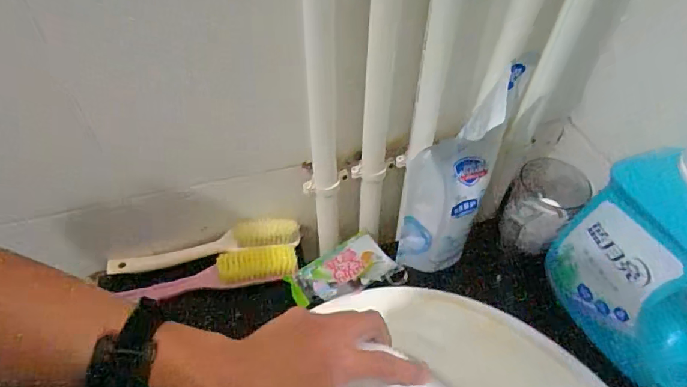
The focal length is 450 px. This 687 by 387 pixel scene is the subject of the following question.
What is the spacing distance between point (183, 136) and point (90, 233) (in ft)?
0.542

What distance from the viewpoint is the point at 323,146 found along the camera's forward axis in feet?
1.594

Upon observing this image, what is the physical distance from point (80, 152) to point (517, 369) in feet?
1.559

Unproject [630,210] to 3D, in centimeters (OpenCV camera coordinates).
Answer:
(25.7, 1.5, 40.7)

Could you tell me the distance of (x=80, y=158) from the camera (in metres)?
0.437

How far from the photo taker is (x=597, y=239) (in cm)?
44.6

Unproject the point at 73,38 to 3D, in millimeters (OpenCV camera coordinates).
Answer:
(-207, -118, 348)

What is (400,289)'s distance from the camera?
1.685ft

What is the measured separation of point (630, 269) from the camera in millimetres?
418

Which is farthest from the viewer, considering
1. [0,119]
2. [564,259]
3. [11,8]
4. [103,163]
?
[564,259]

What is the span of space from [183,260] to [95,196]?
0.406ft

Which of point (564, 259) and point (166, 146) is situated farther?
point (564, 259)

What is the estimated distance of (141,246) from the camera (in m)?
0.526

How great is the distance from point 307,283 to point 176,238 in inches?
6.37

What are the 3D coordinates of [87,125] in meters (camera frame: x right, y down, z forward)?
(-0.232, -0.061, 0.412)

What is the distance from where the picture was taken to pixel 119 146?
43.8cm

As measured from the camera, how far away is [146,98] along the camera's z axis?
1.317 ft

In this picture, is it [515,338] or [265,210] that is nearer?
[515,338]

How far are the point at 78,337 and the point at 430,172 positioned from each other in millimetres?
305

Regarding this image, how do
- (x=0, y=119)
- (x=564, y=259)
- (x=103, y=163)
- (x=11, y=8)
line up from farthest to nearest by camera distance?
(x=564, y=259), (x=103, y=163), (x=0, y=119), (x=11, y=8)

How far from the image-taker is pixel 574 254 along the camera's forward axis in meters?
0.483

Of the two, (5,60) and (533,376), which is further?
(533,376)

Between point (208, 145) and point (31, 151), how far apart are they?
0.154m
